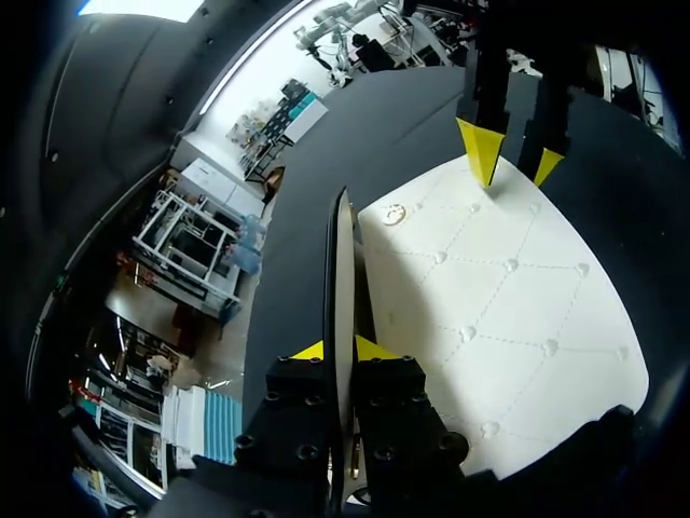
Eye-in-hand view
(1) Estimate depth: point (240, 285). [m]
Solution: 3.569 m.
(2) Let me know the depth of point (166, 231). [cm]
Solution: 292.7 cm.
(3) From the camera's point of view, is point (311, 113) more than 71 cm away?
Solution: Yes.
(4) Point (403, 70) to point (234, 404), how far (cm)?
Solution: 216.8 cm.
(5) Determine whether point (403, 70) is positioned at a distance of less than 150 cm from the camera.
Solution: Yes.
